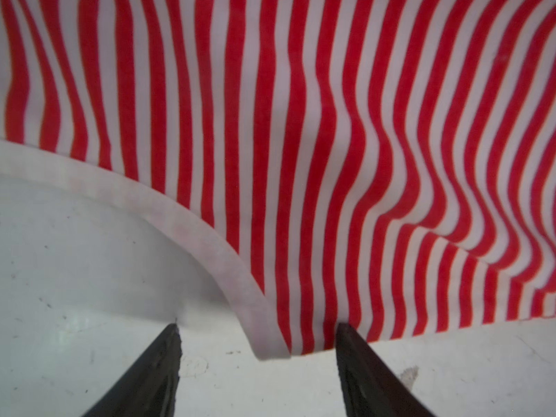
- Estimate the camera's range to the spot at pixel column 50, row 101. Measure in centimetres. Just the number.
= 7.1
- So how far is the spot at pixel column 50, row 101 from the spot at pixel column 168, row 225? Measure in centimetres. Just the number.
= 5.3
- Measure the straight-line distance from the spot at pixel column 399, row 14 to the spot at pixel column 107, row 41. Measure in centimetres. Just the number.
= 9.0
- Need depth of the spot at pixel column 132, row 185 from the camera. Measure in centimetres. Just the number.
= 8.0
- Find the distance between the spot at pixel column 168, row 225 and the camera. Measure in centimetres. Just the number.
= 8.3
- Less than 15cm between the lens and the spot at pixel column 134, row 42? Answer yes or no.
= yes
